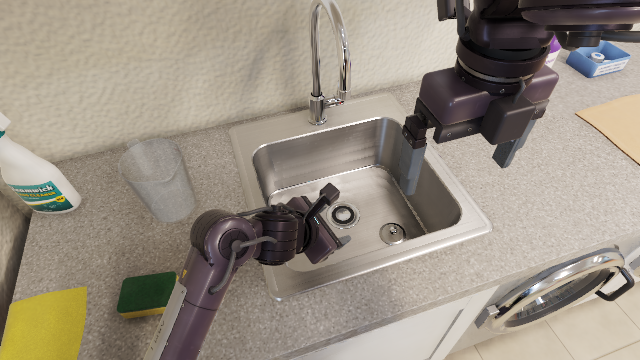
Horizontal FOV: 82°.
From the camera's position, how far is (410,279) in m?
0.690

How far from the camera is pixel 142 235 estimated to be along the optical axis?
2.526 feet

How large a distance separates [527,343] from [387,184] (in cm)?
98.2

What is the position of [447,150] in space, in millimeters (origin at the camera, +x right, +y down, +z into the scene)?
(314, -73, 911)

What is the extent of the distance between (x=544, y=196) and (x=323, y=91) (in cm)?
60.0

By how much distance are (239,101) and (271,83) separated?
0.096m

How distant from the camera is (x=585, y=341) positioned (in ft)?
4.821

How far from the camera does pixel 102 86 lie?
82.7 centimetres

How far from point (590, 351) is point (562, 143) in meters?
1.031

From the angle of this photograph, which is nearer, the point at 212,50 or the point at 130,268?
the point at 130,268

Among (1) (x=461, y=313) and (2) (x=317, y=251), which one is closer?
(2) (x=317, y=251)

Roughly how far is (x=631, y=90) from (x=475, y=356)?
105.8 cm

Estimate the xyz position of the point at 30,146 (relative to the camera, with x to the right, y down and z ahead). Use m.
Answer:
(-0.684, -0.079, 0.874)

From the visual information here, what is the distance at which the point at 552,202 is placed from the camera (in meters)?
0.798

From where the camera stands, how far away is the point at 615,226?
0.754 m

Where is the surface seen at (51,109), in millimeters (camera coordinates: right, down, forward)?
(-600, -158, 828)

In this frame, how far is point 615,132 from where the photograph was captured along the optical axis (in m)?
0.932

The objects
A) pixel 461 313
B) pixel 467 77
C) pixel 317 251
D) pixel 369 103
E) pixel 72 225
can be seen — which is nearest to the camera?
pixel 467 77

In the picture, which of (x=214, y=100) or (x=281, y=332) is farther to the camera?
(x=214, y=100)

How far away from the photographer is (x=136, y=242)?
2.490 ft

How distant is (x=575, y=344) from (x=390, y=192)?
109.9cm

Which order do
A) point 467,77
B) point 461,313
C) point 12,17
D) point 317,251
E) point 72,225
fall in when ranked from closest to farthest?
point 467,77, point 317,251, point 12,17, point 72,225, point 461,313

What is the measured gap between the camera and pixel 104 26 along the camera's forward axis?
74.3 cm
